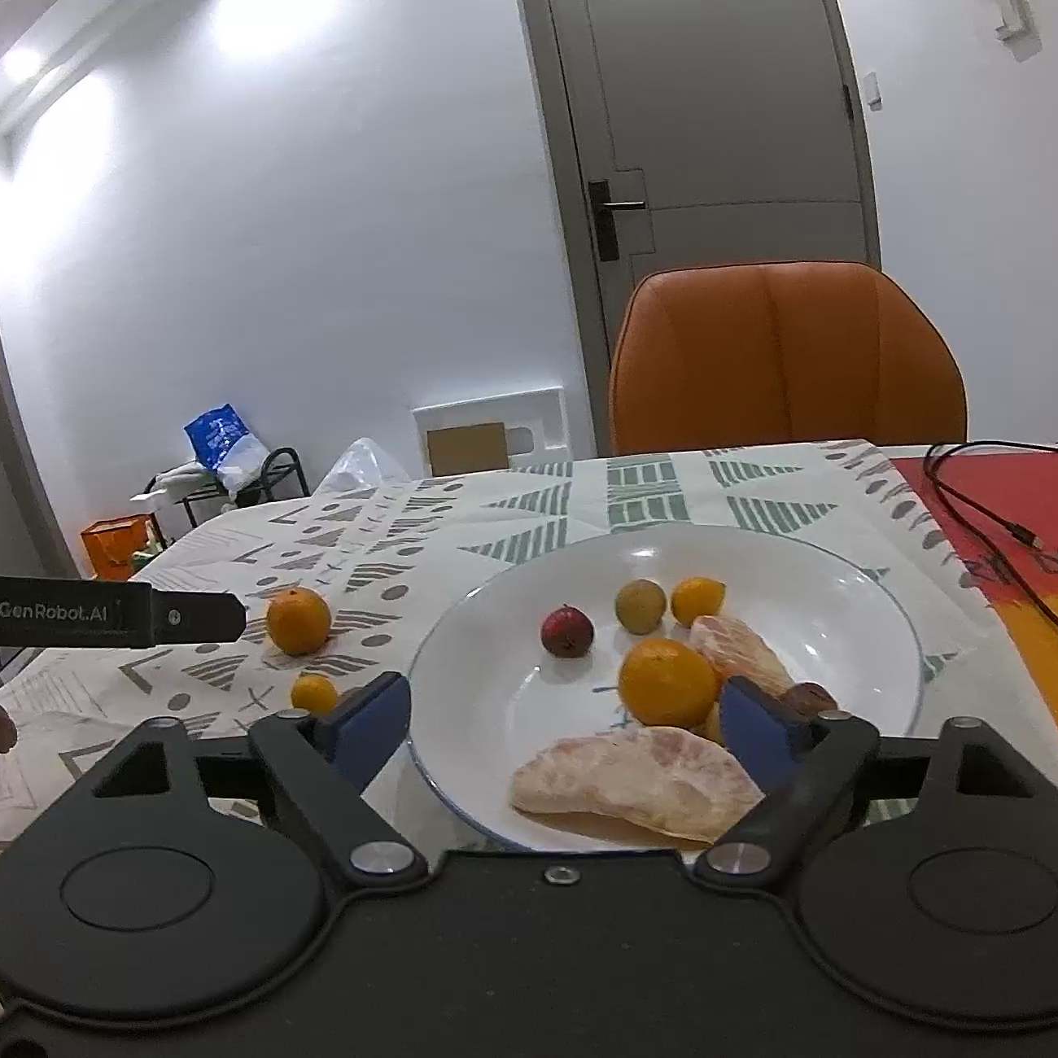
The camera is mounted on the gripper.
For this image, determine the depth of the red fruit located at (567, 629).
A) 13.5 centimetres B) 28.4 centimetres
B) 28.4 centimetres
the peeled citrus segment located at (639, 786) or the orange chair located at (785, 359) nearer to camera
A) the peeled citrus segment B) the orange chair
A) the peeled citrus segment
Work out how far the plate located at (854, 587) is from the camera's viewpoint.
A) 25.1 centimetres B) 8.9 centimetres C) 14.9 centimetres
A) 25.1 centimetres
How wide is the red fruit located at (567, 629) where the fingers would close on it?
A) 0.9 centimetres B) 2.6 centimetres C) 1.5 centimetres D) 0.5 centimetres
B) 2.6 centimetres
